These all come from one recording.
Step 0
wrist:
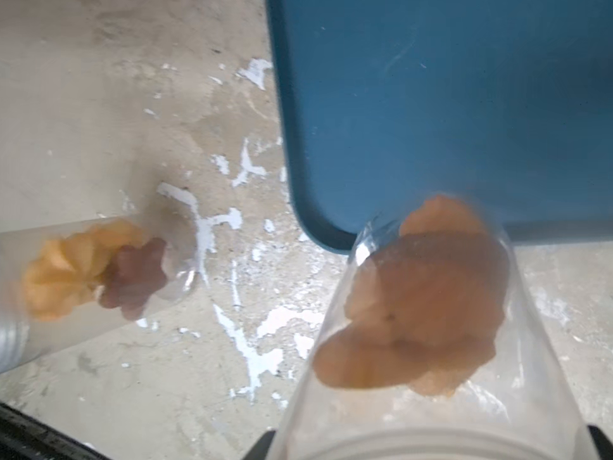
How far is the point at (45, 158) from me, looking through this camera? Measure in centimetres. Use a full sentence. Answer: The z-distance from the camera to the point at (45, 158) is 39.5 cm.
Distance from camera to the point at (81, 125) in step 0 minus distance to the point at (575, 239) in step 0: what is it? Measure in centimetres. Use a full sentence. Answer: The point at (81, 125) in step 0 is more remote from the camera than the point at (575, 239) in step 0 by 18.3 cm.
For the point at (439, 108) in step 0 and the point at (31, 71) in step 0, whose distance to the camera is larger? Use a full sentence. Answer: Of the point at (439, 108) in step 0 and the point at (31, 71) in step 0, the camera is farther from the point at (31, 71) in step 0.
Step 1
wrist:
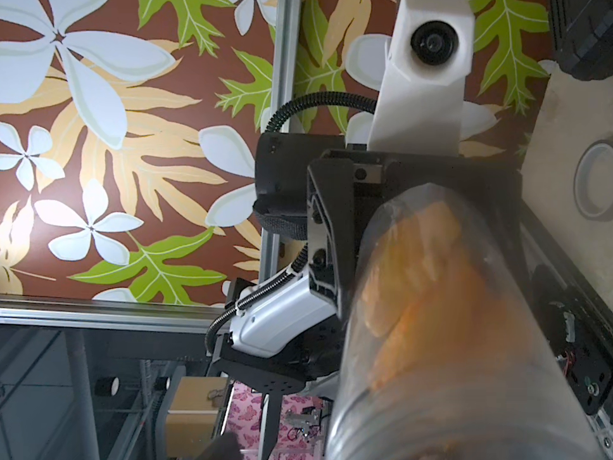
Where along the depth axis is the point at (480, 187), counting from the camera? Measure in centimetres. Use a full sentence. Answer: From where the picture was taken, the point at (480, 187) is about 19.7 cm away.
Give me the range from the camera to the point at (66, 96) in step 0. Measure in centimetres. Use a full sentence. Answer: The point at (66, 96) in step 0 lies at roughly 37.2 cm from the camera.
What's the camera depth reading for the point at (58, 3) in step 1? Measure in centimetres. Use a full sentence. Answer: The point at (58, 3) in step 1 has a depth from the camera of 64.9 cm.
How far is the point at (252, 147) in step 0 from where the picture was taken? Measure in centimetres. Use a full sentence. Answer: From the lens, the point at (252, 147) in step 0 is about 29.5 cm away.
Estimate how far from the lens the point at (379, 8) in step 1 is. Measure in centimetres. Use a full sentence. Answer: The camera is separated from the point at (379, 8) in step 1 by 61.4 cm.
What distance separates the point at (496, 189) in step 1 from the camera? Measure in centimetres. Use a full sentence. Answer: The range from the camera to the point at (496, 189) in step 1 is 18.9 cm.
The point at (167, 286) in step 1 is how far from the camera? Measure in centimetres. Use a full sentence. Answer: The scene depth at the point at (167, 286) in step 1 is 85.0 cm.
